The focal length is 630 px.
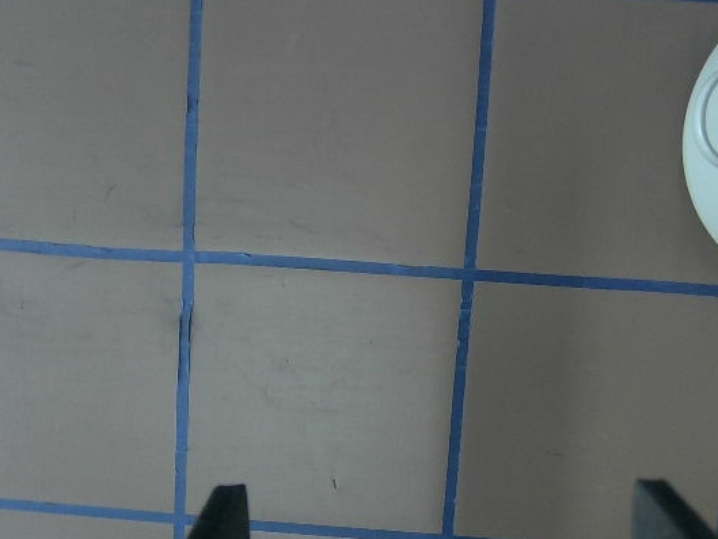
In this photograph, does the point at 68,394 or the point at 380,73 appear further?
the point at 68,394

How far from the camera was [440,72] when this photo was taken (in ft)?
1.68

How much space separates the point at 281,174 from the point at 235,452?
0.25 meters

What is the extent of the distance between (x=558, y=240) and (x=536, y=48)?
0.520 ft

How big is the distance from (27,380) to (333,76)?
377mm

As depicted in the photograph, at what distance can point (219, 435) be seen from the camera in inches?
22.04

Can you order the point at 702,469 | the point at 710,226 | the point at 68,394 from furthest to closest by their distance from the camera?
the point at 68,394, the point at 702,469, the point at 710,226

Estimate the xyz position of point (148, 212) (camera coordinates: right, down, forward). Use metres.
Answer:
(-0.179, -0.049, 0.543)

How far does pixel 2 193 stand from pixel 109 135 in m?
0.11

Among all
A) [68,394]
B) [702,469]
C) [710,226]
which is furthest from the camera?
[68,394]

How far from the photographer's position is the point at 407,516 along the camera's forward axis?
554mm

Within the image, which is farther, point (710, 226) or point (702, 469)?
point (702, 469)

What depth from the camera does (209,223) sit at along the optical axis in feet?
1.77

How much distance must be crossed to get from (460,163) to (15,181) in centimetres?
37.9

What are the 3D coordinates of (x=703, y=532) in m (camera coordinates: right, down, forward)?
(0.066, 0.050, 0.116)

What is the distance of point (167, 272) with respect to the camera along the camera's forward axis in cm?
54.8

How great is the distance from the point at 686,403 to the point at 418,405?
0.751 ft

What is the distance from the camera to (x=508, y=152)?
0.52 meters

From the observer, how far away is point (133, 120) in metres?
0.54

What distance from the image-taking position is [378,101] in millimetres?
519

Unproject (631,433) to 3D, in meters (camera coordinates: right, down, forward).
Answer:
(0.235, 0.142, 0.531)

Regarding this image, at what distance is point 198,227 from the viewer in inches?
21.32
